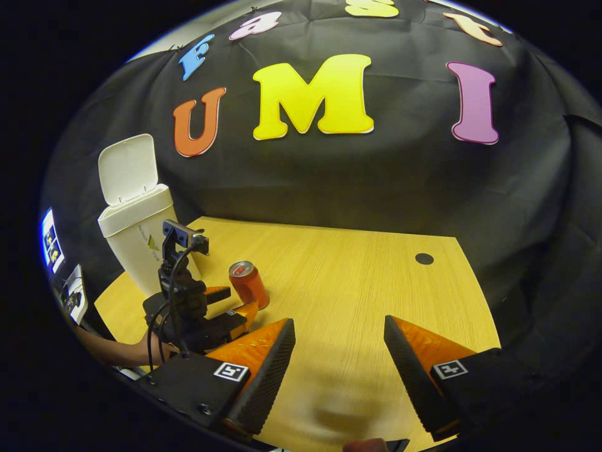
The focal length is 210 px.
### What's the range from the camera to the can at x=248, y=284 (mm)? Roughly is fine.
360

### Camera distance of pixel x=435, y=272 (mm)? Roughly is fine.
420

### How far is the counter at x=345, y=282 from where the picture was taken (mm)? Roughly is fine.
445

